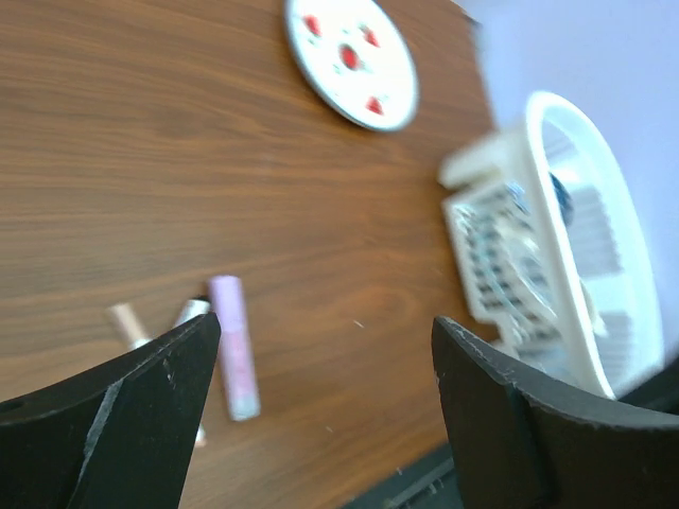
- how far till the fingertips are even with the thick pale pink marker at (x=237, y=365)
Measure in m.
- The thick pale pink marker at (x=237, y=365): 0.079 m.
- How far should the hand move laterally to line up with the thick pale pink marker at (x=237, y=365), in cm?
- It's 8.0 cm to the left.
